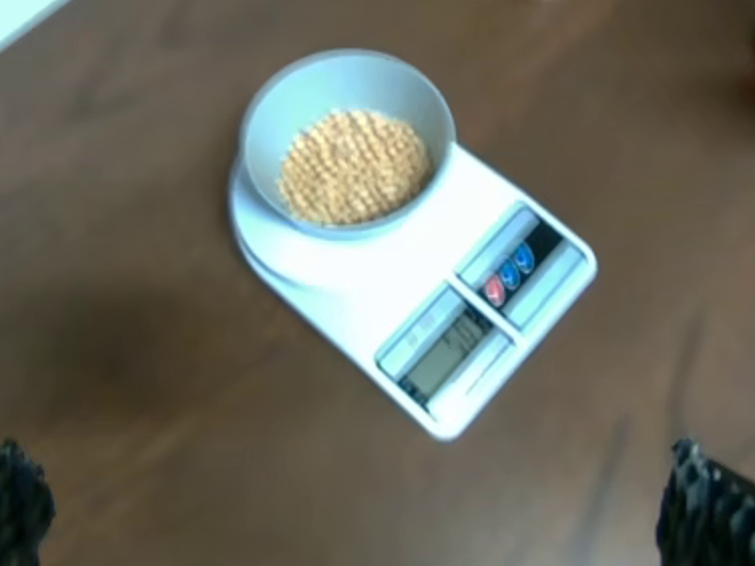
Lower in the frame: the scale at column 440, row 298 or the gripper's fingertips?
The gripper's fingertips.
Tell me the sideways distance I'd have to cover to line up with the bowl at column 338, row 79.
Left: 1.2 centimeters.
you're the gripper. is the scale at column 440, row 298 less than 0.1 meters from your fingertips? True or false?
False.
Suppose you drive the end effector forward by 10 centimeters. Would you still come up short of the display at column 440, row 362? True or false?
True.
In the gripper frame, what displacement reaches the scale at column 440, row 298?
Right: 5.1 centimeters, down: 12.3 centimeters and forward: 27.7 centimeters.
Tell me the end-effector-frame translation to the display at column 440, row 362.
Right: 5.0 centimeters, down: 15.1 centimeters and forward: 25.0 centimeters.
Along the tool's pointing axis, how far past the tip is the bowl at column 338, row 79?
34.4 centimeters.
